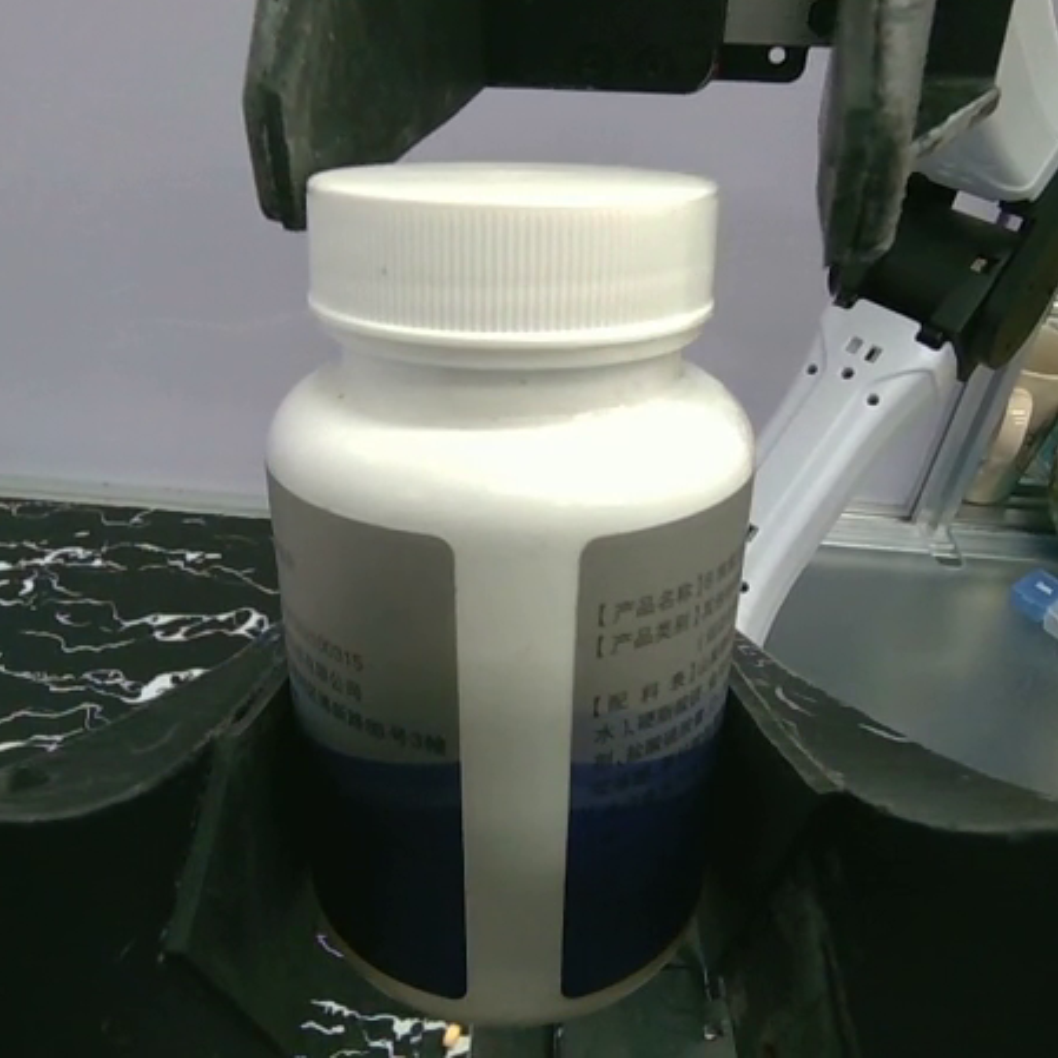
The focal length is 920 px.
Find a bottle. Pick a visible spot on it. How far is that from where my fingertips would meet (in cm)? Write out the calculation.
Where the fingertips would meet: pixel (507, 620), depth: about 14.9 cm
Bottle: pixel (503, 564), depth: about 7.7 cm
Ahead = object depth - fingertip depth = 7.7 - 14.9 = -7.2 cm
Right of the fingertips: about 0.1 cm
Down from the fingertips: about -1.4 cm
Straight-line distance = sqrt(ahead^2 + right^2 + down^2) = sqrt((-7.2)^2 + 0.1^2 + (-1.4)^2) = 7.3 cm
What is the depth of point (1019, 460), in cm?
74.3
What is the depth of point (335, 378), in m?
0.09
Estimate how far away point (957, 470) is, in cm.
73.8
